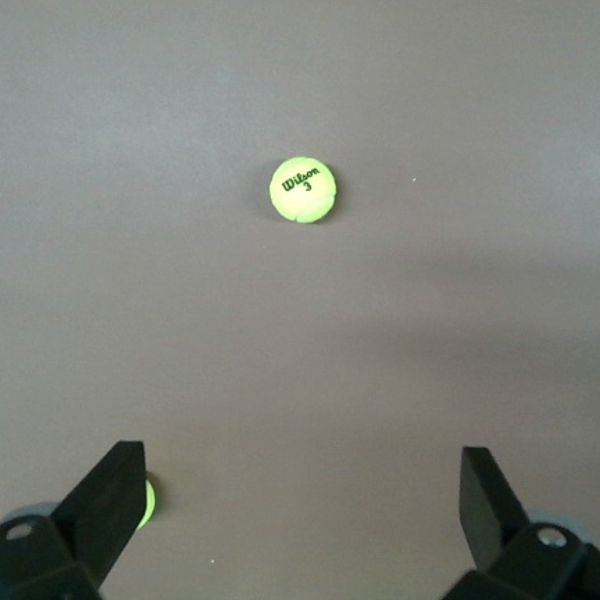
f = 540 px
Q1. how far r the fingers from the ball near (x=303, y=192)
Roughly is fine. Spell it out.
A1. Four hundred four millimetres.

